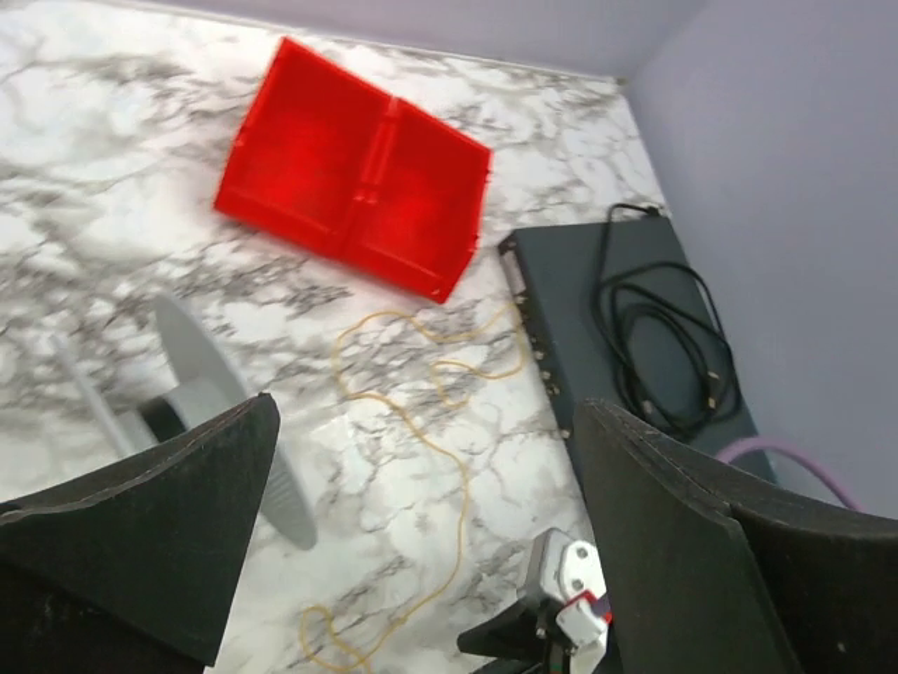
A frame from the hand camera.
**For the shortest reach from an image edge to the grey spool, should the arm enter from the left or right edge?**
Left.

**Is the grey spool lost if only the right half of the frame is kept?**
Yes.

